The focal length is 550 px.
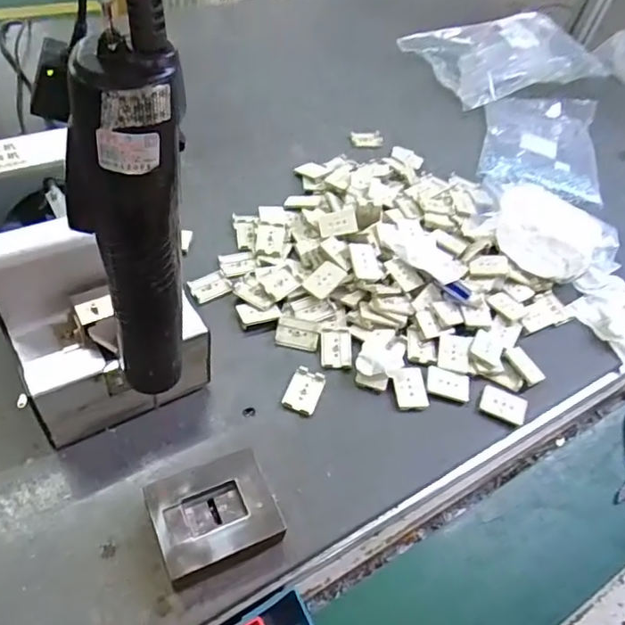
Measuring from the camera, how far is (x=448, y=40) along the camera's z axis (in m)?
0.799

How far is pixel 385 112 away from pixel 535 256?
0.291 m

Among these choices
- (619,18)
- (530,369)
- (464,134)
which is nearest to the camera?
(530,369)

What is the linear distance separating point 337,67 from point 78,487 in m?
0.654

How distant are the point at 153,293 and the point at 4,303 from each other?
0.584 feet

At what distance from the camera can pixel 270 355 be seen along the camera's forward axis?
484mm

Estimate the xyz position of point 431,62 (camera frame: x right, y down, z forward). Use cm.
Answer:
(17.3, -36.2, 79.5)

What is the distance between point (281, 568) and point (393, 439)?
13.6 centimetres

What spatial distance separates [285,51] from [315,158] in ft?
0.809

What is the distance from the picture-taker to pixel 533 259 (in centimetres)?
58.4

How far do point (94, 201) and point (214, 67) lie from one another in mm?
631

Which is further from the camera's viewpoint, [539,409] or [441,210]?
[441,210]

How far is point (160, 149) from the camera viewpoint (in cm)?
20.0

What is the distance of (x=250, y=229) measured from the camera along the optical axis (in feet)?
1.859

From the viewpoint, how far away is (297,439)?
1.450 ft

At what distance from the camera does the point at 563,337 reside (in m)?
0.550

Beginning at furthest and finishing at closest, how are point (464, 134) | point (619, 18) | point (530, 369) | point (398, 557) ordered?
1. point (619, 18)
2. point (464, 134)
3. point (530, 369)
4. point (398, 557)

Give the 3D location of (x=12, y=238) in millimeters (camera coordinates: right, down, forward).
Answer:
(-188, -46, 342)

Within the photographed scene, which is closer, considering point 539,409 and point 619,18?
point 539,409

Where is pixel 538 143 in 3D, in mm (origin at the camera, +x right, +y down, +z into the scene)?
(299, -224, 730)

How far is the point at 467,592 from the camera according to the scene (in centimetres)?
42.7

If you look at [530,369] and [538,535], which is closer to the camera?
[538,535]

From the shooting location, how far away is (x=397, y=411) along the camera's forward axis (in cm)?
47.0
